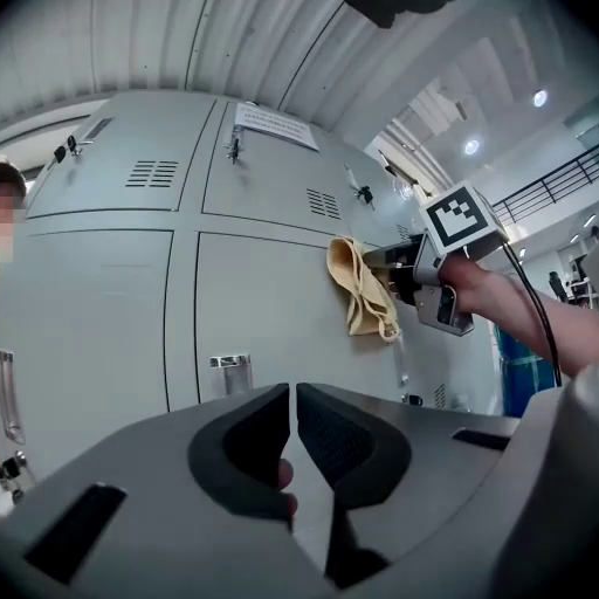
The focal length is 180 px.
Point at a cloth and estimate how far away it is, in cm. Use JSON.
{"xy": [364, 288], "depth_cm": 24.6}
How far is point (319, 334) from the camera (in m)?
0.224
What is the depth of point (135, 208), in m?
0.161
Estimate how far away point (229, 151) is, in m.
0.246
